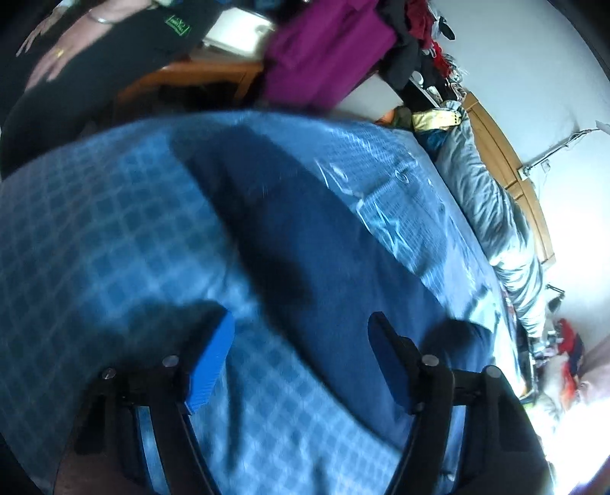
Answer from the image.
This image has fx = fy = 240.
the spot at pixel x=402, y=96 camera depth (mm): 972
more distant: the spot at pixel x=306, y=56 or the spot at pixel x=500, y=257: spot at pixel x=500, y=257
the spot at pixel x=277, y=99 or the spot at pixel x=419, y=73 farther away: spot at pixel x=419, y=73
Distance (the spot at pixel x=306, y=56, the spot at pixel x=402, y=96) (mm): 771
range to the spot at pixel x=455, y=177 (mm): 967
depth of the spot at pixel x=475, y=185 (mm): 938
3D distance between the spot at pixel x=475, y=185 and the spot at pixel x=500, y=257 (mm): 404
